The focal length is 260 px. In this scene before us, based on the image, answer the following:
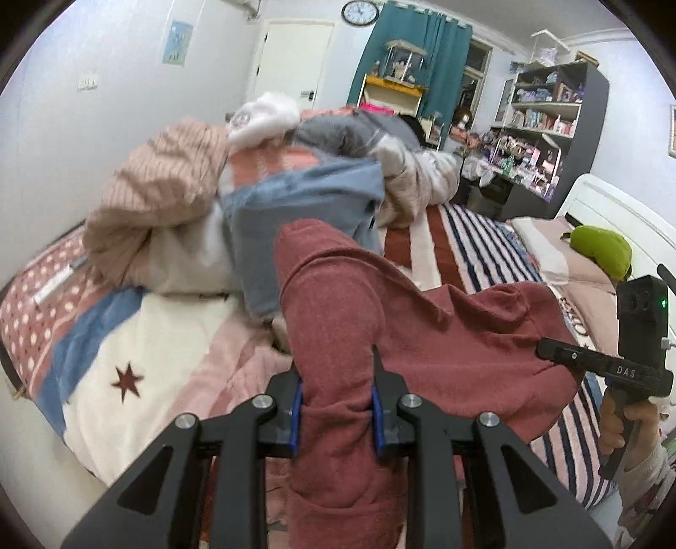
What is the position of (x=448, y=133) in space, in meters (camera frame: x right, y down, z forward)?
(1.270, -1.700, 2.354)

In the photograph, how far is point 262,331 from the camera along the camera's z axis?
0.337m

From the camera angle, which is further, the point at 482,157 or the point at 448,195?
the point at 482,157

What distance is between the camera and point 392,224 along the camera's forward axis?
74.3cm

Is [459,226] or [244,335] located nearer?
[244,335]

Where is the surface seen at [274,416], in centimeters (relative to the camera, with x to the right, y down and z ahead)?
(-2.0, 4.2, 7.4)

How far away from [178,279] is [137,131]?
192.2 cm

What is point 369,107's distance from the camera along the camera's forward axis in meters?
2.169

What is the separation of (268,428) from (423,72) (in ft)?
10.236

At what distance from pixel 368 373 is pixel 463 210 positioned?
142.2cm

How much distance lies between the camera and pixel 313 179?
32.5cm

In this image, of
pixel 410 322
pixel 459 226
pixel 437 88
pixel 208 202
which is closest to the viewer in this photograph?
pixel 410 322

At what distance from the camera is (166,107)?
1411 mm

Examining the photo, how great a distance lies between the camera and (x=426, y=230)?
2.707 ft

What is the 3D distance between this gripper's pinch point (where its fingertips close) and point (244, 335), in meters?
0.230

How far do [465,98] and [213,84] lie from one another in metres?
2.758

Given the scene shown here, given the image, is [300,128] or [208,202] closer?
[208,202]

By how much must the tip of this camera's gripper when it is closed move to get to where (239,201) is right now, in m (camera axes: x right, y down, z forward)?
(-0.105, -0.126, 0.132)

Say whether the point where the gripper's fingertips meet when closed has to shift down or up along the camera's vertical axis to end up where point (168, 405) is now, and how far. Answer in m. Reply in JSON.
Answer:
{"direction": "down", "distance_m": 0.098}

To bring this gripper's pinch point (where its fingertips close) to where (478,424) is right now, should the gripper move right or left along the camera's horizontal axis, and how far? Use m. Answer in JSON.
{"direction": "right", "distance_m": 0.044}

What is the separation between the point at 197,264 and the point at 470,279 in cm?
64.3

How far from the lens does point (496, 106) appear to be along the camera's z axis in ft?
6.657

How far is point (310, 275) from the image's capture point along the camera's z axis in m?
0.116

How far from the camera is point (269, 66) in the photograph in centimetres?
221.9

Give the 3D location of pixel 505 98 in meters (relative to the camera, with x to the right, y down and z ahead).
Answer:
(1.895, -2.086, 1.846)

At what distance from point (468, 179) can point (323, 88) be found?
1.892m

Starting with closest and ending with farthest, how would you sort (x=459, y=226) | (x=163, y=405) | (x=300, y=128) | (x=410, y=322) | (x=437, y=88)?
(x=410, y=322) < (x=163, y=405) < (x=300, y=128) < (x=459, y=226) < (x=437, y=88)
